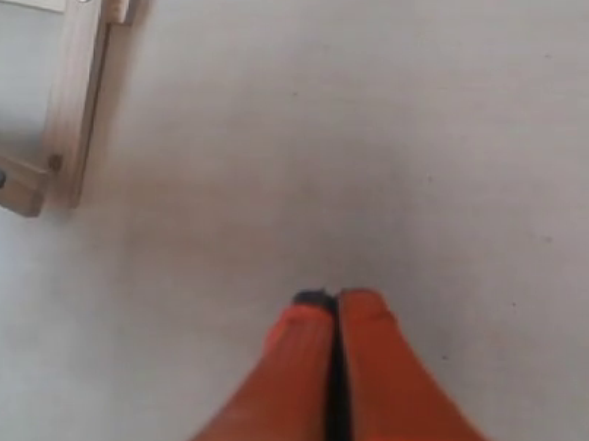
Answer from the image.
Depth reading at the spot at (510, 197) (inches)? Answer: The spot at (510, 197) sits about 10.6 in away.
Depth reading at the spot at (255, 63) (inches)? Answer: It's about 11.9 in away.
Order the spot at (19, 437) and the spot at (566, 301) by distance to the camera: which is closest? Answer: The spot at (566, 301), by the look of it.
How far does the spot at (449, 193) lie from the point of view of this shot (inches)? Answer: Looks like 10.9 in.
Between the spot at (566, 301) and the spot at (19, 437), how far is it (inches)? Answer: approx 9.0 in
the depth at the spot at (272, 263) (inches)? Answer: About 11.6 in.
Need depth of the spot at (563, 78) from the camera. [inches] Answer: That's 10.4 in.
